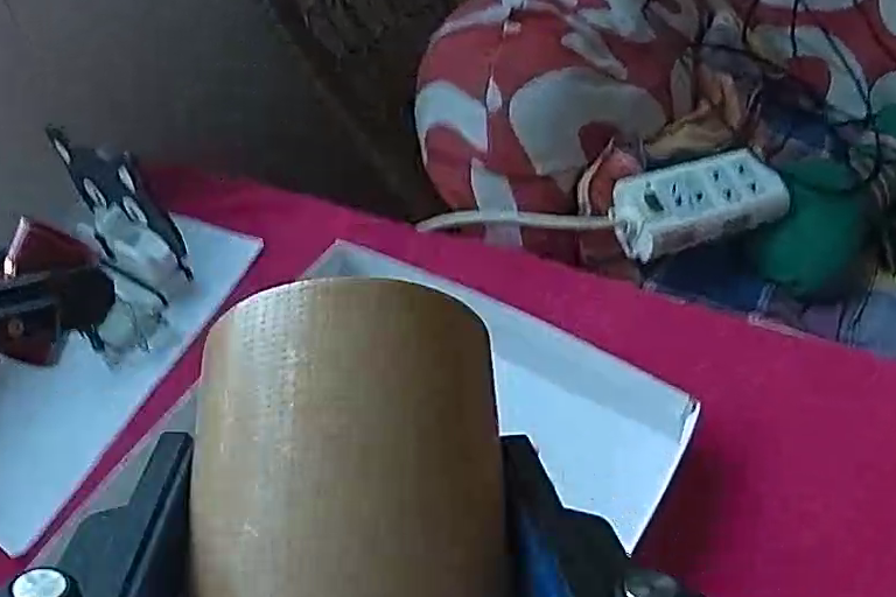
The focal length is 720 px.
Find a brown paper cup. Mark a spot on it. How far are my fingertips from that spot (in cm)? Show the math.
Where the fingertips would meet: at (350, 458), depth: about 12.9 cm
Brown paper cup: at (344, 465), depth: about 8.8 cm
Ahead = object depth - fingertip depth = 8.8 - 12.9 = -4.1 cm
Right of the fingertips: about -0.1 cm
Down from the fingertips: about -1.1 cm
Distance = sqrt(ahead^2 + right^2 + down^2) = sqrt((-4.1)^2 + (-0.1)^2 + (-1.1)^2) = 4.2 cm
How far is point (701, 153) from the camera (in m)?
0.51
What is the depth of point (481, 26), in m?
0.51
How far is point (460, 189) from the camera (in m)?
0.49
